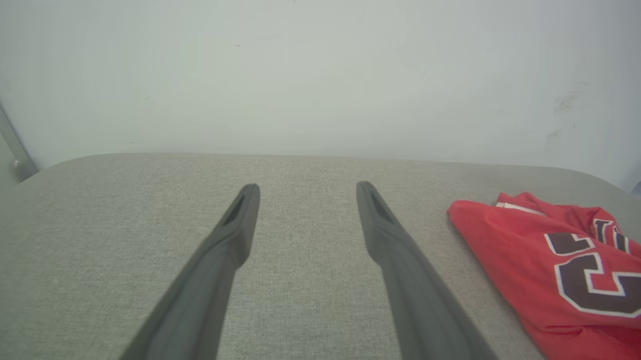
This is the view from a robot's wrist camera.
Query: What's the camera's distance to point column 290, row 199?
Result: 0.320 metres
Query: which is deeper point column 195, row 273 or point column 409, row 104
Result: point column 409, row 104
Query: What is the depth value of point column 475, row 123?
Result: 0.630 metres
